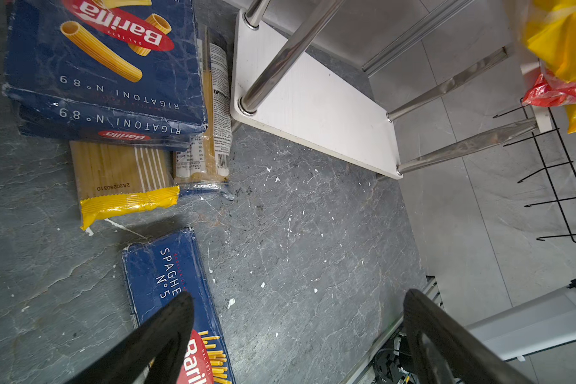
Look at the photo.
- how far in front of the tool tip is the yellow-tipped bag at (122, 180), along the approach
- 14.7 cm
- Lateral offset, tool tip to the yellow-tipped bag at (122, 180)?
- 18.7 cm to the left
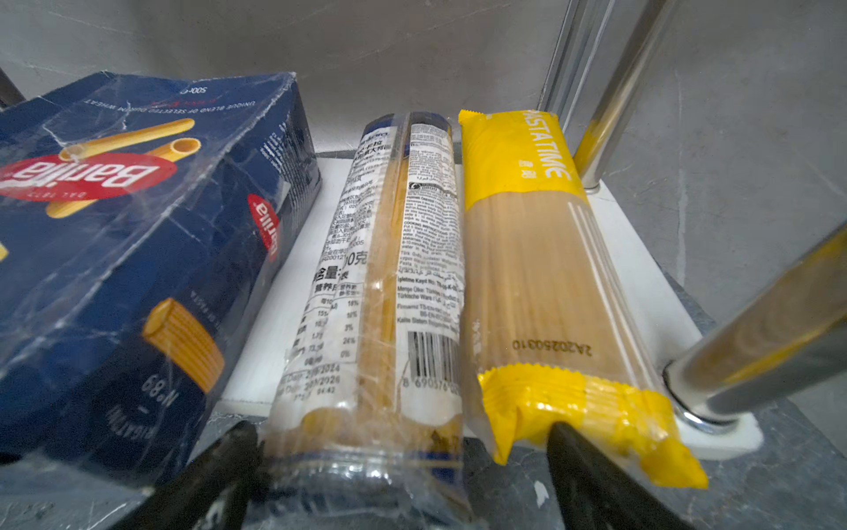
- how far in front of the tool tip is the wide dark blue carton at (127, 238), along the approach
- 3.0 cm
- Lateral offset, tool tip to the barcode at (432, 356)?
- 1.1 cm to the right
